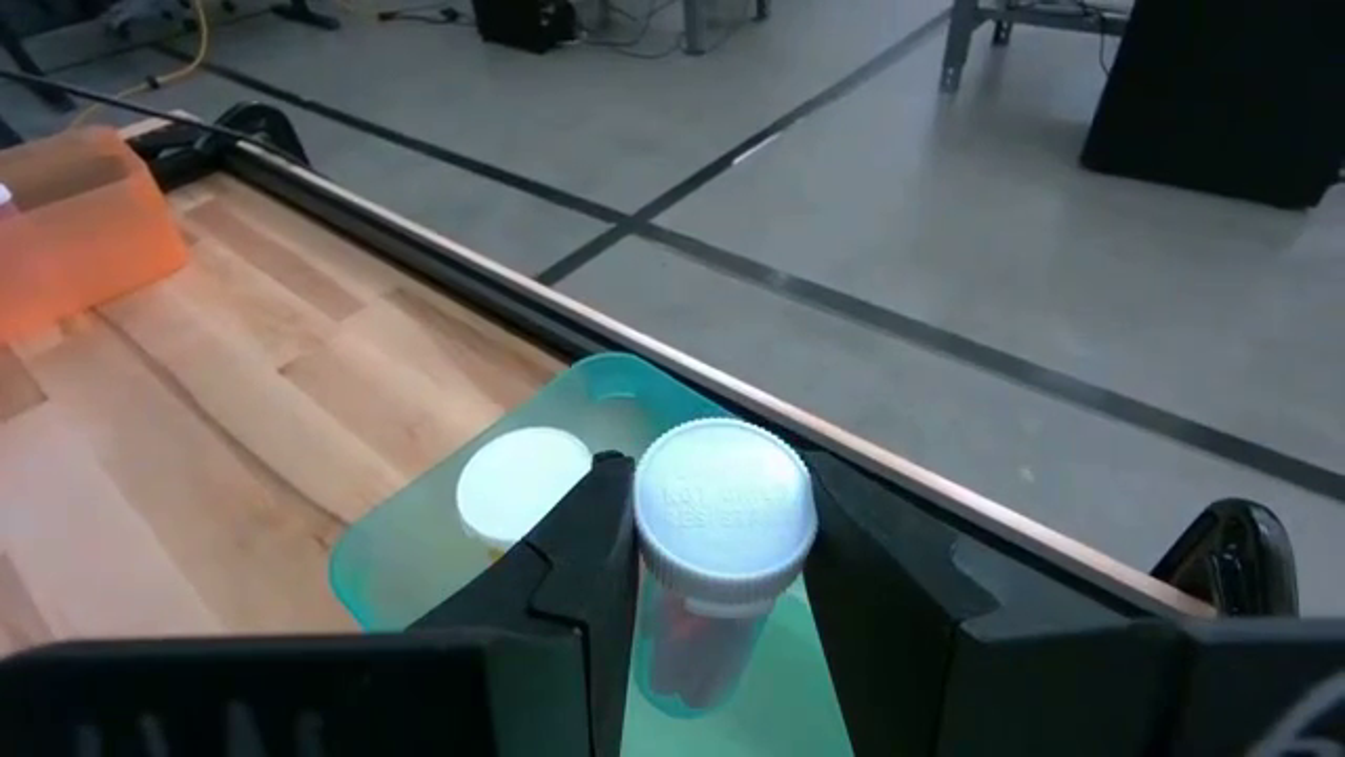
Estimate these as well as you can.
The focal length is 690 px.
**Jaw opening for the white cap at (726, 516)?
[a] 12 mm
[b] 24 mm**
b

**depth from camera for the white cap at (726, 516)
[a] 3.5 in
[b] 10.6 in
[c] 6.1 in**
a

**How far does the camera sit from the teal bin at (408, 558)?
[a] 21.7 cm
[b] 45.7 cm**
a

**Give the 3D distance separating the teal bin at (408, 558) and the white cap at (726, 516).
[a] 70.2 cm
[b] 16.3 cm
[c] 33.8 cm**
b

